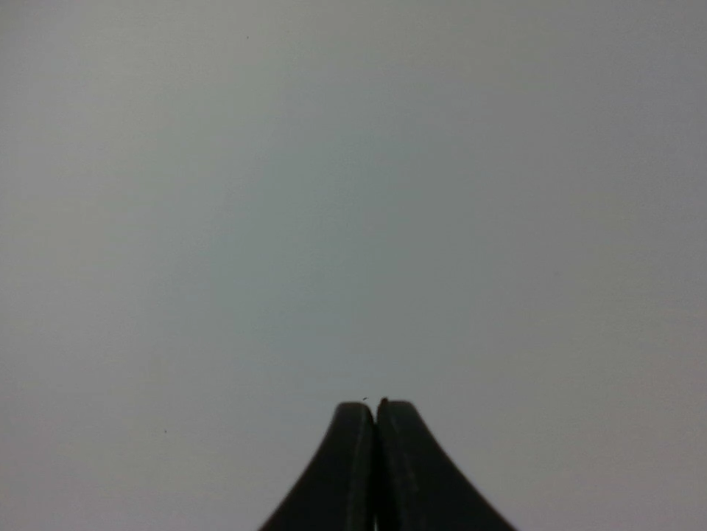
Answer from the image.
Looking at this photo, what's the depth of the spot at column 559, row 112? Answer: 0.30 m
Please report the distance between the lens and the spot at column 364, row 502. Answer: 0.08 m
the depth at the spot at column 440, row 465? Answer: 0.09 m
What's the depth to the spot at column 346, row 436? Answer: 0.10 m
